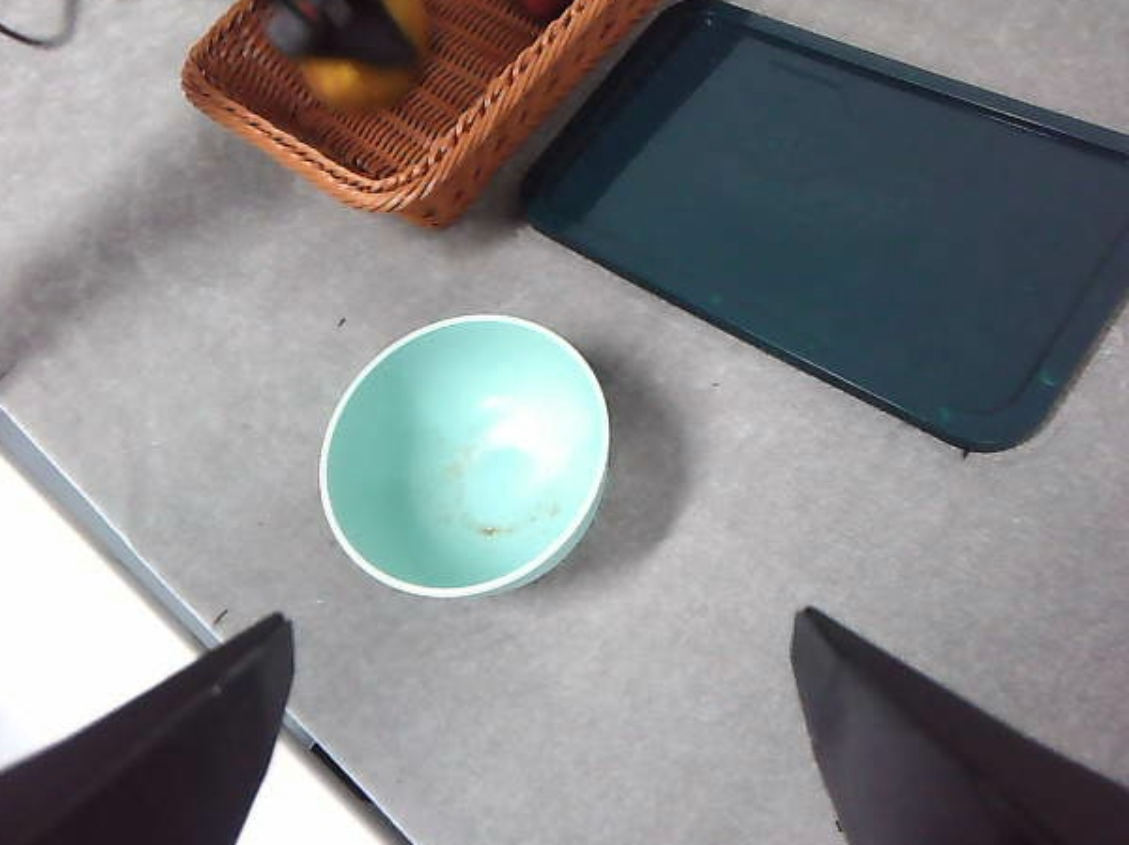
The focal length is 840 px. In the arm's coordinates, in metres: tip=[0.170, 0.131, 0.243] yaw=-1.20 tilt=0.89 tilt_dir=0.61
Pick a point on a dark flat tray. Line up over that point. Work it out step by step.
Dark flat tray: pixel (857, 211)
Spot straight below the gripper: (710, 790)
Gap right in the picture ≈ 0.088 m
Gap up in the picture ≈ 0.244 m
Picture right, in the arm's axes = (cos(yaw), sin(yaw)) = (cos(-1.20), sin(-1.20)) = (0.362, -0.932)
Picture up, in the arm's axes = (-sin(yaw), cos(yaw)) = (0.932, 0.362)
Move = gap right × picture right + gap up × picture up = 0.088 × (0.362, -0.932) + 0.244 × (0.932, 0.362) = (0.259, 0.006) m
Goal = tip + move = (0.170, 0.131) + (0.259, 0.006) = (0.429, 0.137) m
Length of the move = √(0.259² + 0.006²) = 0.259 m
Lined up before the move (within 0.02 m)? 0.259 ≥ 0.02, so no
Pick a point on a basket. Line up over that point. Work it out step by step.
Basket: pixel (423, 100)
Spot straight below the gripper: (710, 790)
Gap right in the picture ≈ -0.126 m
Gap up in the picture ≈ 0.359 m
Picture right, in the arm's axes = (cos(yaw), sin(yaw)) = (cos(-1.20), sin(-1.20)) = (0.362, -0.932)
Picture up, in the arm's axes = (-sin(yaw), cos(yaw)) = (0.932, 0.362)
Move = gap right × picture right + gap up × picture up = -0.126 × (0.362, -0.932) + 0.359 × (0.932, 0.362) = (0.289, 0.247) m
Goal = tip + move = (0.170, 0.131) + (0.289, 0.247) = (0.459, 0.378) m
Length of the move = √(0.289² + 0.247²) = 0.380 m
Lined up before the move (within 0.02 m)? 0.380 ≥ 0.02, so no
